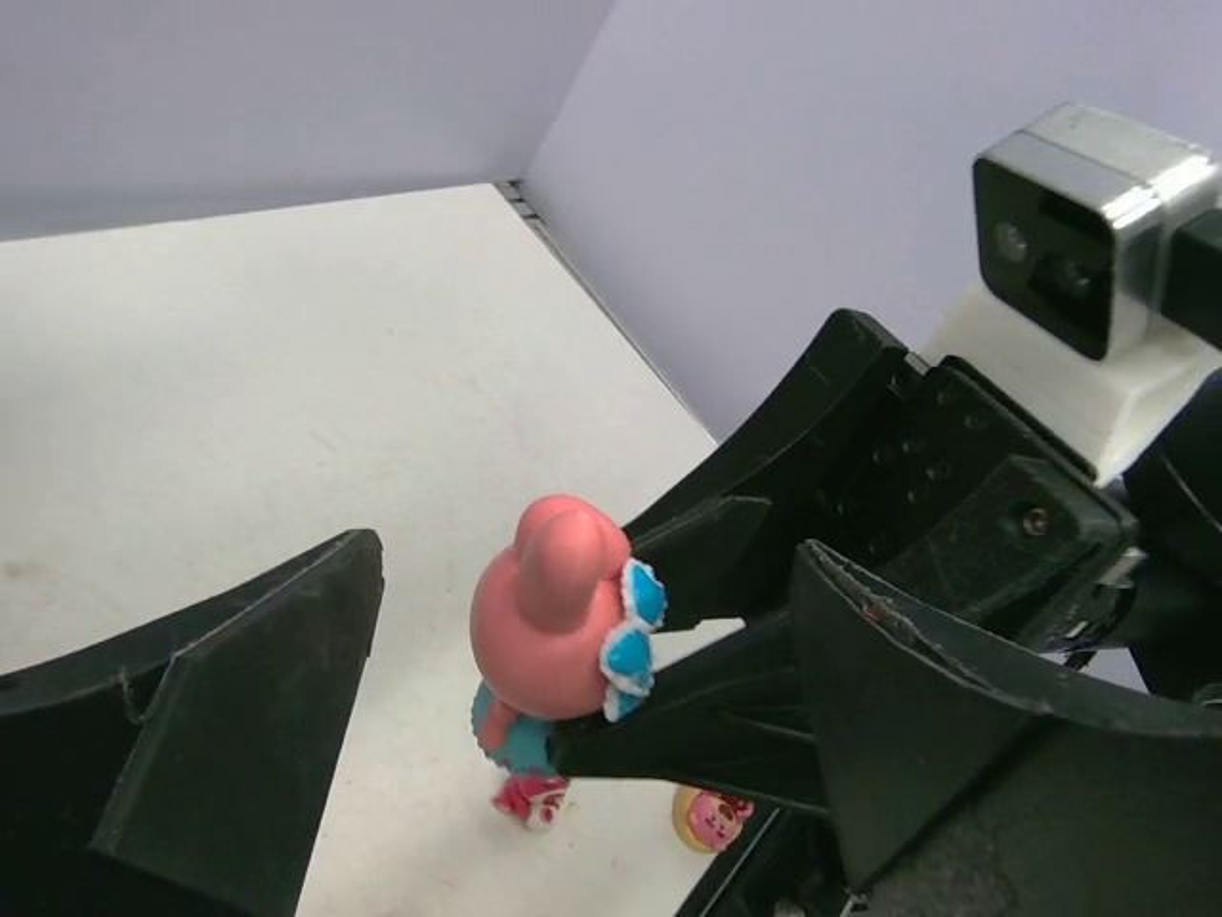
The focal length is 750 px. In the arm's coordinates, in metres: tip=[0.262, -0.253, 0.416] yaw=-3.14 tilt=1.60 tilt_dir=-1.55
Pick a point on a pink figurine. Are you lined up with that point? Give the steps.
Pink figurine: at (566, 612)
Where the gripper would land if lowered straight down: (581, 553)
Error right in the picture ~ 0.002 m
Error up in the picture ~ -0.008 m
Picture right, in the arm's axes = (cos(yaw), sin(yaw)) = (cos(-3.14), sin(-3.14)) = (-1.000, -0.002)
Picture up, in the arm's axes = (-sin(yaw), cos(yaw)) = (0.002, -1.000)
Move = error right * picture right + error up * picture up = 0.002 * (-1.000, -0.002) + (-0.008) * (0.002, -1.000) = (-0.002, 0.008) m
New position = tip + move = (0.262, -0.253) + (-0.002, 0.008) = (0.260, -0.245) m
Distance to move = sqrt((-0.002)**2 + 0.008**2) = 0.008 m
Lined up (within 0.02 m)? 0.008 < 0.02, so yes
